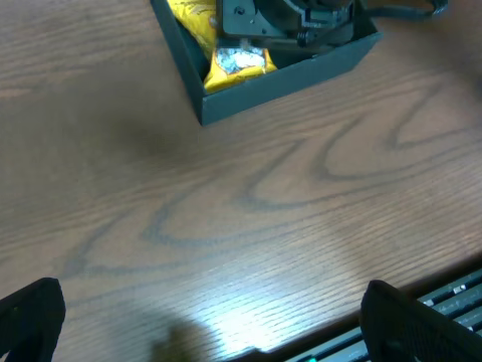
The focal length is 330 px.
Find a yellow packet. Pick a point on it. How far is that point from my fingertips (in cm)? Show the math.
Where the fingertips would meet: at (206, 297), depth ≈ 9.5 cm
Yellow packet: at (239, 64), depth ≈ 36.0 cm
Ahead = object depth − fingertip depth = 36.0 − 9.5 = 26.5 cm
Right of the fingertips ≈ 3.4 cm
Down from the fingertips ≈ -16.3 cm
Total distance = √(ahead² + right² + down²) = √(26.5² + 3.4² + (-16.3)²) = 31.3 cm
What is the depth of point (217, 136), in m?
0.387
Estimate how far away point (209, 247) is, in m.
0.362
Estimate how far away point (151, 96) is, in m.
0.394
